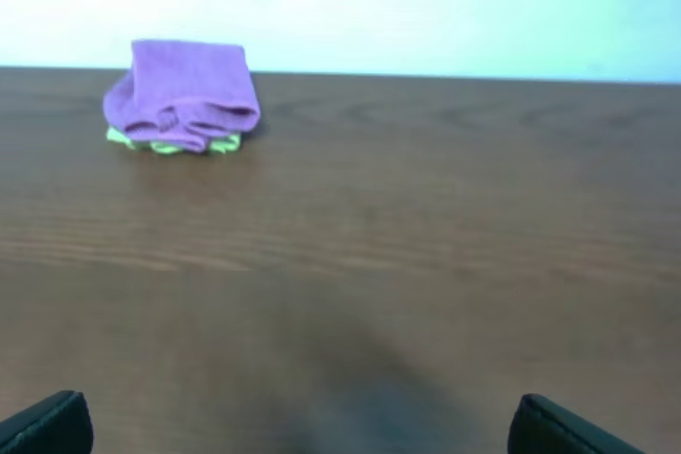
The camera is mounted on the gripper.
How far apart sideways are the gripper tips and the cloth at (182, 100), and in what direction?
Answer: 11.2 cm to the left
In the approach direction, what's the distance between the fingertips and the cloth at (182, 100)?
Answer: about 39.4 cm
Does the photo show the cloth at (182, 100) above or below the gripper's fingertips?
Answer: above
